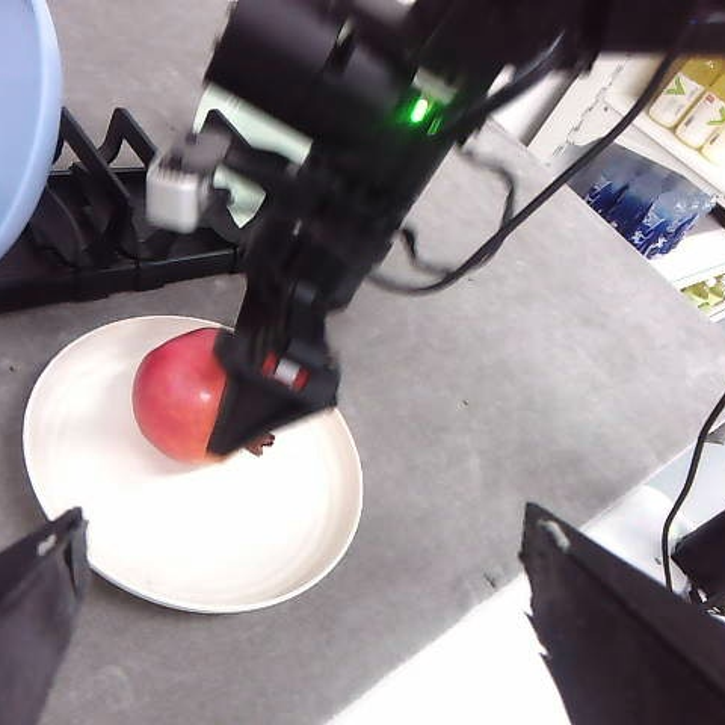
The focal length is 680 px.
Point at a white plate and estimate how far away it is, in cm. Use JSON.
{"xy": [237, 535], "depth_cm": 40.4}
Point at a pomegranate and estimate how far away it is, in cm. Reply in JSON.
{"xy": [182, 378], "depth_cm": 37.2}
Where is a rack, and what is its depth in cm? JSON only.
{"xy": [86, 245], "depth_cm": 47.4}
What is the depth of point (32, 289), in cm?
43.8
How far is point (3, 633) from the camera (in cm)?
9.5
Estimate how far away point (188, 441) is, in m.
0.378
